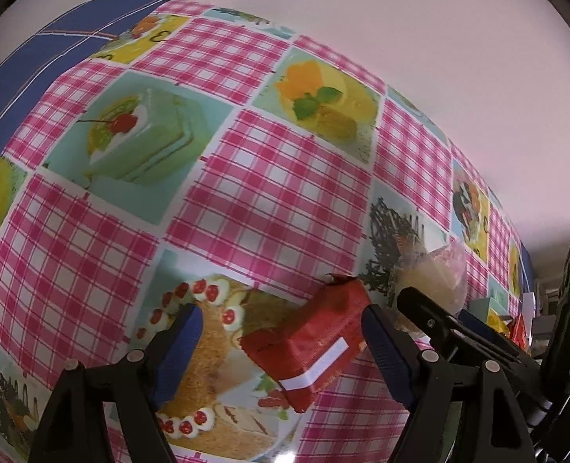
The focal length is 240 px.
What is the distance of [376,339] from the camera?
93 mm

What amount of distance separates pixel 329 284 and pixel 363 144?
0.458 feet

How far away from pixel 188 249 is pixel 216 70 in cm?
16.6

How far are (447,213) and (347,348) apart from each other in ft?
0.692

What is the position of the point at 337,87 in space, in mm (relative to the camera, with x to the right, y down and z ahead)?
(55, -152, 219)

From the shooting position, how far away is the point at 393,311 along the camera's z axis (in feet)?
0.541

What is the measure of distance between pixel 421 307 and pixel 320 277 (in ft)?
0.235

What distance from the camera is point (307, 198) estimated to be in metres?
0.171

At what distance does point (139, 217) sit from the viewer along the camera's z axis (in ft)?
0.411

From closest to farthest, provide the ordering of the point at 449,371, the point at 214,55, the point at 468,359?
the point at 449,371 < the point at 468,359 < the point at 214,55

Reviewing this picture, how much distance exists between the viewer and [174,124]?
0.495 ft

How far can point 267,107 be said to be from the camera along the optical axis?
0.606 feet

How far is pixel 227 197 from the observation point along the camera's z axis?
0.150 meters

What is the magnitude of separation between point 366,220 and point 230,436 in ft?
0.600

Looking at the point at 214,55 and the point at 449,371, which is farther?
the point at 214,55

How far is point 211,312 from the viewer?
0.412 ft

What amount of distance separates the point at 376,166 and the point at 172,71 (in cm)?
20.7

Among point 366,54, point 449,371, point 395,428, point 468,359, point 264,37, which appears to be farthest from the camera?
point 366,54

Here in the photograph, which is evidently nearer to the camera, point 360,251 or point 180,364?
point 180,364

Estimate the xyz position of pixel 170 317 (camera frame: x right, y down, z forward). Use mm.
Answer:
(-63, 47, 116)

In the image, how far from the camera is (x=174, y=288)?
0.122 metres

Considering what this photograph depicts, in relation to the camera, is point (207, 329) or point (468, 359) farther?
point (207, 329)

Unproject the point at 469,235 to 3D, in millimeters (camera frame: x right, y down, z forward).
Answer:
(243, 2, 251)
